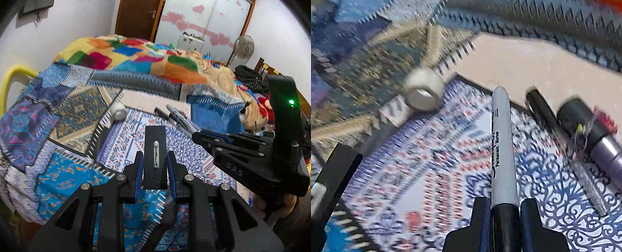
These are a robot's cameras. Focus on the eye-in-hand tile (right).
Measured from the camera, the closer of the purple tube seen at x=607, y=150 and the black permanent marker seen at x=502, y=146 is the black permanent marker.
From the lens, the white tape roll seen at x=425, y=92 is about 10.1 in away.
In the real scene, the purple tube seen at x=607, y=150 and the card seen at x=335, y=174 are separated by 6.7 in, point to point.
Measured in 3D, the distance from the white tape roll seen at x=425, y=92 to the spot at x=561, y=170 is 5.3 in.
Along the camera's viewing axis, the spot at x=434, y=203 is 8.5 in out.
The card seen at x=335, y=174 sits 4.8 in from the camera.
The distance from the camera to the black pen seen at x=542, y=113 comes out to 9.3 in.
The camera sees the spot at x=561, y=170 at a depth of 8.1 in.
